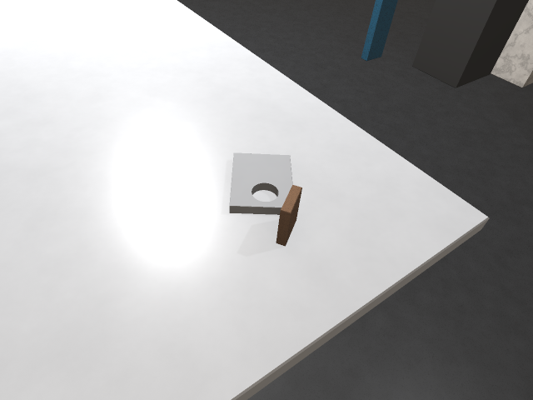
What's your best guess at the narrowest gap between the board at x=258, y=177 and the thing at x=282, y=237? Roughly 0.2 inches.
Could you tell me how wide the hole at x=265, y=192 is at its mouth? Roughly 1.5 inches.
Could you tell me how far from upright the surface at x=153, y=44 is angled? Roughly 90 degrees.
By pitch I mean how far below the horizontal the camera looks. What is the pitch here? Roughly 45 degrees.
